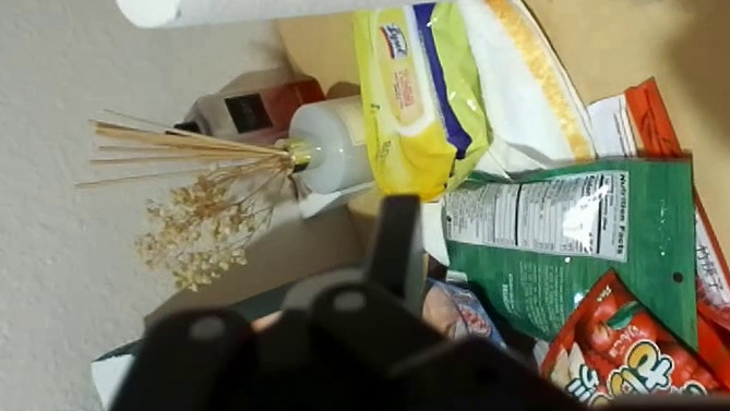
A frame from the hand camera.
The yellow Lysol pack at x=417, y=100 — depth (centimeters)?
approximately 59.7 centimeters
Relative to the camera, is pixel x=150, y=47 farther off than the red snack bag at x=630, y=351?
yes
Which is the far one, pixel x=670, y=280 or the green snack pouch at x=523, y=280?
the green snack pouch at x=523, y=280
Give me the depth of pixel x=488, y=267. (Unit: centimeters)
approximately 57.2 centimeters
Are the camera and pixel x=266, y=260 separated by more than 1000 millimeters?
no
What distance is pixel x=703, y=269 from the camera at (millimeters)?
approximately 482 millimeters
